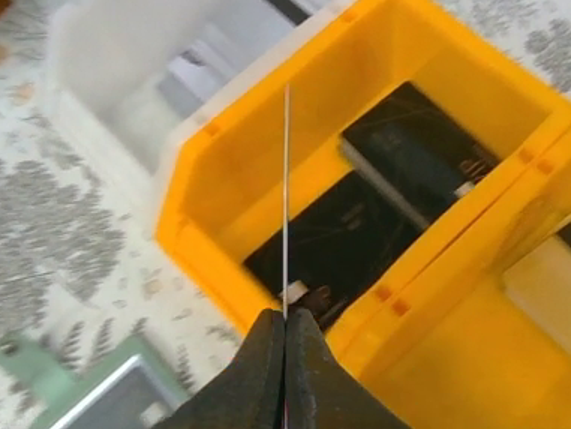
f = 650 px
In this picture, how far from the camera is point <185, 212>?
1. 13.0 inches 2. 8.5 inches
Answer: 1. 13.0 inches
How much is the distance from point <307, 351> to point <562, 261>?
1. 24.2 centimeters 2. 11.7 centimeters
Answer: 1. 24.2 centimeters
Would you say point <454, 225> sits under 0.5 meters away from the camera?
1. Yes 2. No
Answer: 1. Yes
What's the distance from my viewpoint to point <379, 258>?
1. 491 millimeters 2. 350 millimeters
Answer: 2. 350 millimeters
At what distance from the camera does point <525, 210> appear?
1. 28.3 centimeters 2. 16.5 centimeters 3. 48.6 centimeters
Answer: 1. 28.3 centimeters
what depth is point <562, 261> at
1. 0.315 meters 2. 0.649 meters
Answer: 1. 0.315 meters
